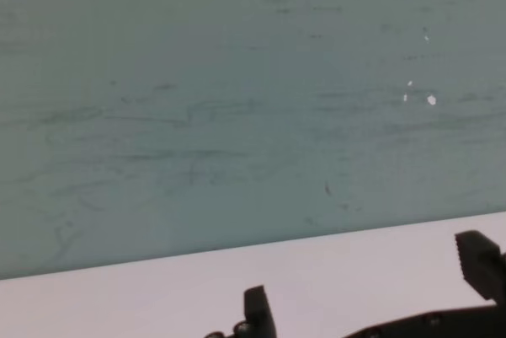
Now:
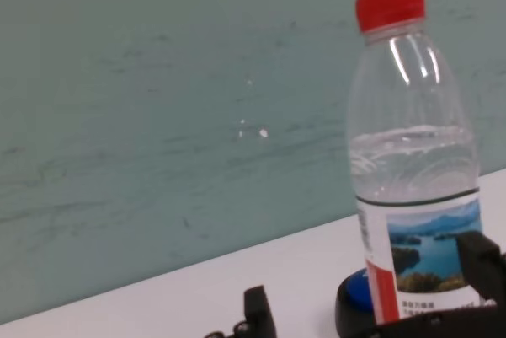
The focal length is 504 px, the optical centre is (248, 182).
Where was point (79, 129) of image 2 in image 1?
[233, 72]
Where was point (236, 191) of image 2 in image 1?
[388, 162]
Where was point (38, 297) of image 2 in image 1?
[169, 242]
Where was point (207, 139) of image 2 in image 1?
[366, 99]
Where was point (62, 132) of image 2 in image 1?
[216, 74]
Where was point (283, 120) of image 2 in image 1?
[458, 88]
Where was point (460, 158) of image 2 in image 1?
out of view
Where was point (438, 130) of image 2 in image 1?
out of view
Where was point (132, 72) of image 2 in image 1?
[297, 14]
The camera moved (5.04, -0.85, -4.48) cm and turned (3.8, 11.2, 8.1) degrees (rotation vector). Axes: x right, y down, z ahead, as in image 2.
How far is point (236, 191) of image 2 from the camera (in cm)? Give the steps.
Match in image 1: (388, 162)
Lens distortion: small
Corrected for the turn = (388, 162) rotated by (-3.8, -11.2, -8.1) degrees = (285, 184)
Disparity in x = 285 - 236 = 49 px
Pixels from centre = 285 - 248 = 37 px
Depth = (focal length * move right - pixels from centre * move ahead) / disparity = (504 * 5.04 - 37 * (-4.48)) / 49 = (2540.16 - (-165.76)) / 49 = 2705.92 / 49 = 55.2 cm
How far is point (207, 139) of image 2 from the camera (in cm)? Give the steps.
Match in image 1: (366, 99)
Lens distortion: small
Corrected for the turn = (366, 99) rotated by (-3.8, -11.2, -8.1) degrees = (255, 126)
Disparity in x = 255 - 207 = 48 px
Pixels from centre = 255 - 248 = 7 px
Depth = (focal length * move right - pixels from centre * move ahead) / disparity = (504 * 5.04 - 7 * (-4.48)) / 48 = (2540.16 - (-31.36)) / 48 = 2571.52 / 48 = 53.6 cm
